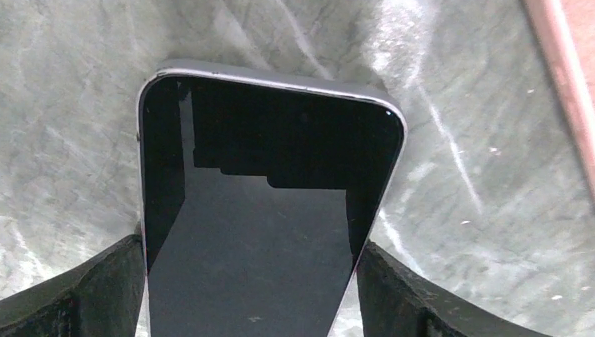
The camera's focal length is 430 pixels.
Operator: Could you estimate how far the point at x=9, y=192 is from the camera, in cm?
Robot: 13.1 centimeters.
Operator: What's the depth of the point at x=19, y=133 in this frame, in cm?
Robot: 12.0 centimeters from the camera.
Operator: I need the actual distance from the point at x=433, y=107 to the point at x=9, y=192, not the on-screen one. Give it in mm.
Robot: roughly 133 millimeters
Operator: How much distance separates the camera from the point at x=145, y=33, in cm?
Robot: About 10.9 centimeters.
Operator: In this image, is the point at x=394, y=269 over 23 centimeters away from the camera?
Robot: no
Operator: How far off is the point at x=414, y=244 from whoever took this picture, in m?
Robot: That's 0.159 meters.
